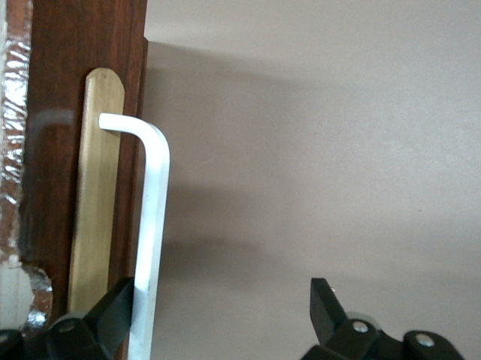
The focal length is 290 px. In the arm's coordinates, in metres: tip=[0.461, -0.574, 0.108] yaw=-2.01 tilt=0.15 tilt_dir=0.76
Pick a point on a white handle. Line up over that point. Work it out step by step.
White handle: pixel (158, 157)
Going straight down, the gripper lands at: (248, 244)
Offset right in the picture ≈ -0.023 m
Offset up in the picture ≈ 0.075 m
Picture right, in the arm's axes = (cos(yaw), sin(yaw)) = (cos(-2.01), sin(-2.01)) = (-0.425, -0.905)
Picture up, in the arm's axes = (-sin(yaw), cos(yaw)) = (0.905, -0.425)
Move = offset right × picture right + offset up × picture up = -0.023 × (-0.425, -0.905) + 0.075 × (0.905, -0.425) = (0.078, -0.011) m
Goal = tip + move = (0.461, -0.574) + (0.078, -0.011) = (0.539, -0.585) m
Length of the move = √(0.078² + (-0.011)²) = 0.079 m
Already lined up (within 0.02 m)? 0.079 ≥ 0.02, so no
